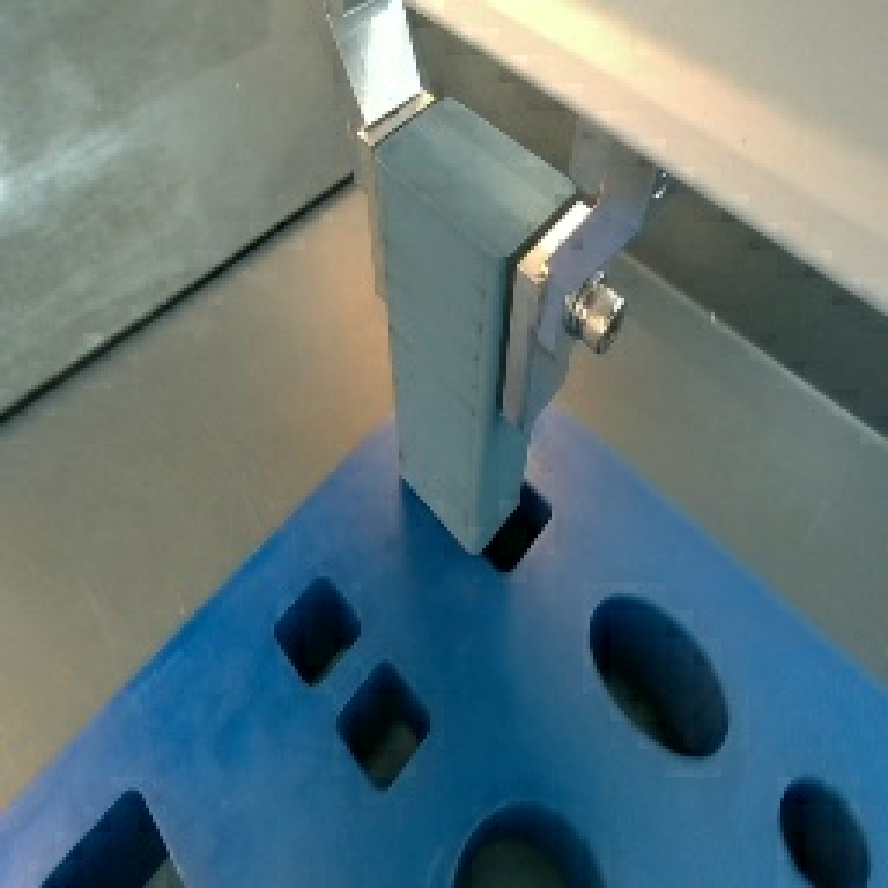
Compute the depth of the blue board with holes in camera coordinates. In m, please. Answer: 0.166
